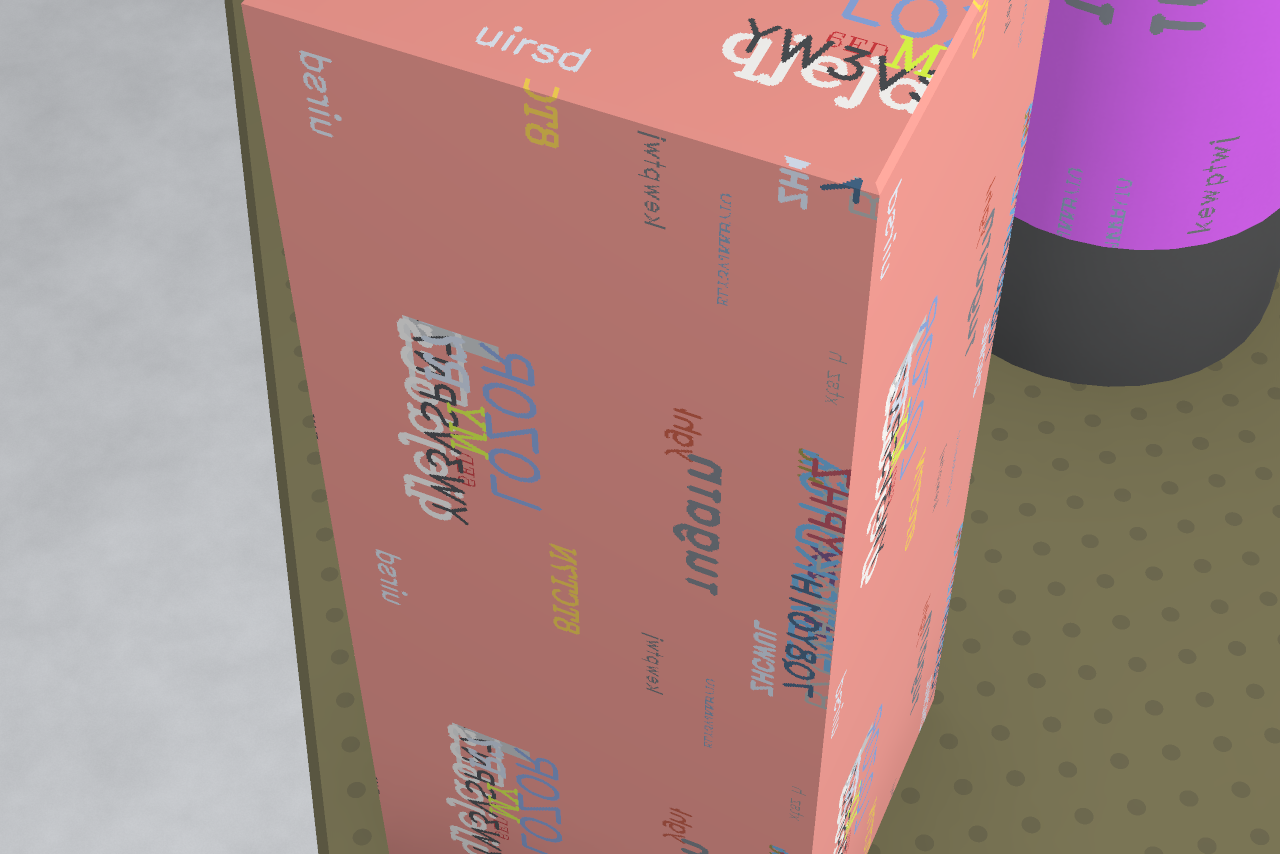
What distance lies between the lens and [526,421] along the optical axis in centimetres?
29.7

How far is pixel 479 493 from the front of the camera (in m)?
0.313

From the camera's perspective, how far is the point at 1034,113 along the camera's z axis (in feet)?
1.419

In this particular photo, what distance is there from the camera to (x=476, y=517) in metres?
0.318

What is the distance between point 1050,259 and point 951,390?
13.3 centimetres

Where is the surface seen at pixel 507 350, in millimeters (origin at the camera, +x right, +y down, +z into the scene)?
(-16, -9, 288)

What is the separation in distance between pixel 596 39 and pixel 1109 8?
17.5 centimetres

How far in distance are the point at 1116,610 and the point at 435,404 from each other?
186 mm

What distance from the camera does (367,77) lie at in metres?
0.262

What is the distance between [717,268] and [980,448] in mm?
217

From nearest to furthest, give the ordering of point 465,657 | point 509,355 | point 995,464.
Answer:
point 509,355
point 465,657
point 995,464

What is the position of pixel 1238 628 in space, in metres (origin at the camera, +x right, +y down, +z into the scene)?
(0.112, 0.038, 0.440)

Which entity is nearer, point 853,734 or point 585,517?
point 585,517

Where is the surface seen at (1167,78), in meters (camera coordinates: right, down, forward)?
(0.093, -0.061, 0.414)

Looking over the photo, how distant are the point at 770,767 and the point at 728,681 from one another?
19 mm

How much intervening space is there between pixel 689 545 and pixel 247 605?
1066mm

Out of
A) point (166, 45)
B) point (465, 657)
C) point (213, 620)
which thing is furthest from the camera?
point (166, 45)

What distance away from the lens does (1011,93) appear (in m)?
0.298

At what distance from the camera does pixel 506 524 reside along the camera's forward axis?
316 millimetres

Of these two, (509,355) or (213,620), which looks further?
(213,620)

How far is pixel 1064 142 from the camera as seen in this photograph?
17.04 inches

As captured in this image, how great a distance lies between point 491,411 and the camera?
29.8 centimetres

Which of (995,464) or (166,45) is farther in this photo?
(166,45)
